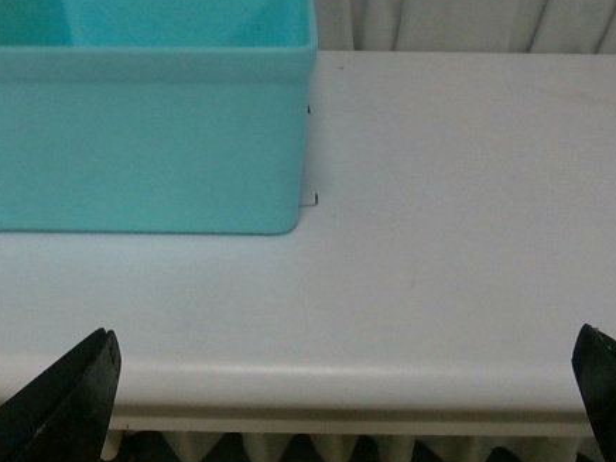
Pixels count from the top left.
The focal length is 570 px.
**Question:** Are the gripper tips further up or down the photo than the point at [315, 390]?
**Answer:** up

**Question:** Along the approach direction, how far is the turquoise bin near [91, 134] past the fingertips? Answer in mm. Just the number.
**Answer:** 199

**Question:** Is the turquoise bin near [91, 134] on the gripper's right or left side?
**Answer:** left

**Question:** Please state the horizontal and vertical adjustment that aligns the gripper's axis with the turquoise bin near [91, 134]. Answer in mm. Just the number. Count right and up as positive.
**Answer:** (-111, -42)

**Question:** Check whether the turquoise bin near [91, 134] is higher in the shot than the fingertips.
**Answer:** yes

